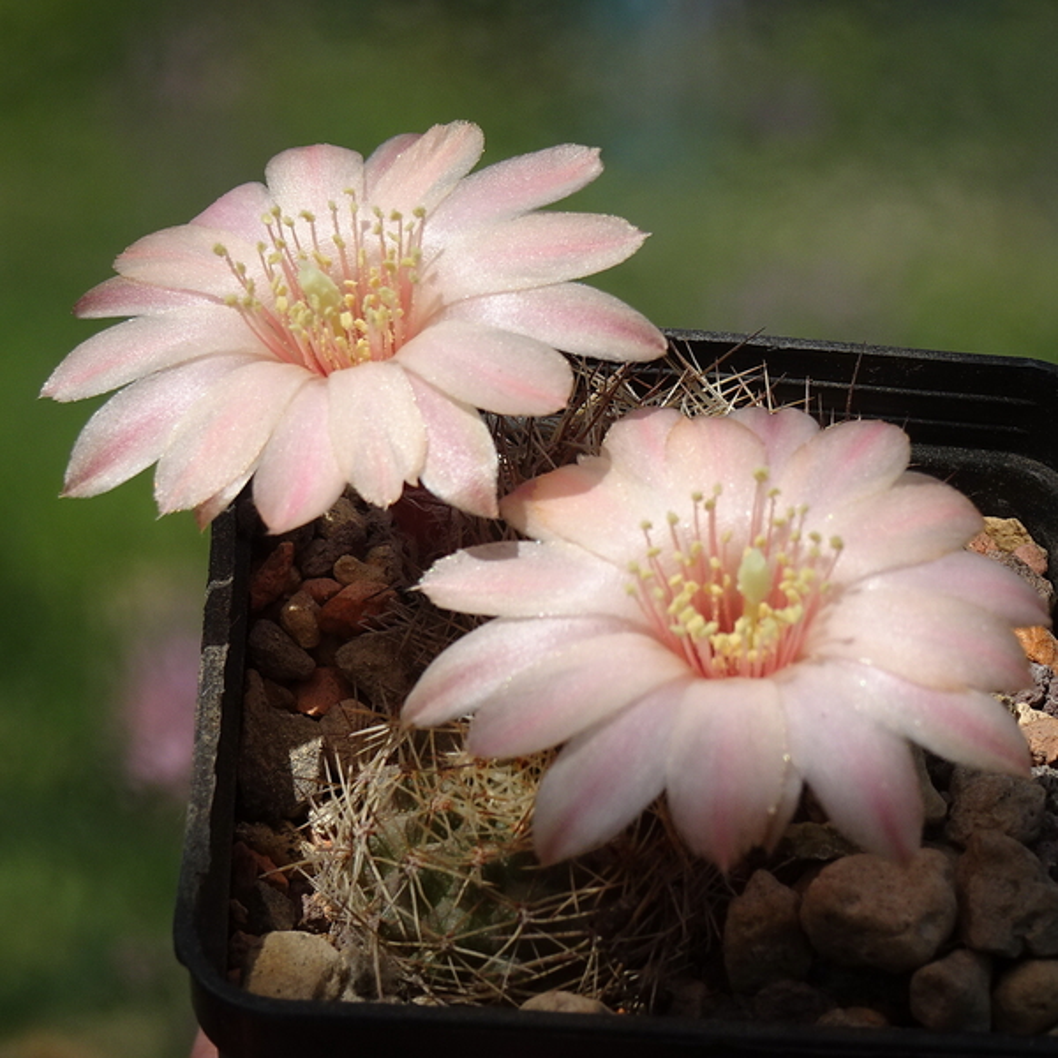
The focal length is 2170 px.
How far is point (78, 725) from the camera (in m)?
0.19
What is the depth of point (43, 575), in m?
0.20
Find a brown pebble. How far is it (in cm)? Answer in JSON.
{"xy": [355, 607], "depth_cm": 15.7}
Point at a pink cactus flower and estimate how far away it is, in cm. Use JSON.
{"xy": [732, 635], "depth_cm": 13.1}
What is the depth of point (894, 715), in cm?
12.5
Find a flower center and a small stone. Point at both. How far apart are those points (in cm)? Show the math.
Flower center: at (332, 286), depth ≈ 14.2 cm
Small stone: at (880, 910), depth ≈ 13.2 cm
Difference across the image ≈ 5.2 cm
Depth difference = 14.2 − 13.2 = 1.0 cm
Total distance = √(difference across the image² + depth difference²) = √(5.2² + 1.0²) = 5.3 cm
